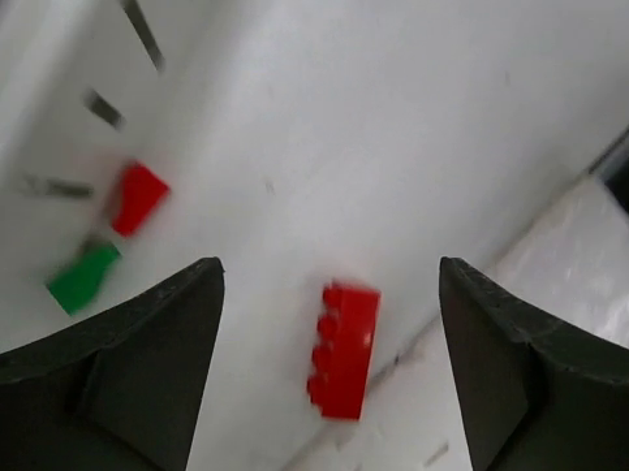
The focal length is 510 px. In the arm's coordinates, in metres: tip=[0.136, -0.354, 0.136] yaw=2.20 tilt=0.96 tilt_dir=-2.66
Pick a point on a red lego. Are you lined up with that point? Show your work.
Red lego: pixel (336, 387)
Going straight down, the gripper lands at: (290, 257)
Error right in the image ≈ 0.019 m
Error up in the image ≈ -0.062 m
Image right, in the arm's axes = (cos(yaw), sin(yaw)) = (cos(2.20), sin(2.20)) = (-0.589, 0.808)
Image up, in the arm's axes = (-sin(yaw), cos(yaw)) = (-0.808, -0.589)
Move = error right × image right + error up × image up = 0.019 × (-0.589, 0.808) + (-0.062) × (-0.808, -0.589) = (0.039, 0.052) m
Target = tip + move = (0.136, -0.354) + (0.039, 0.052) = (0.175, -0.302) m
Length of the move = √(0.039² + 0.052²) = 0.065 m
Lined up (within 0.02 m)? 0.065 ≥ 0.02, so no
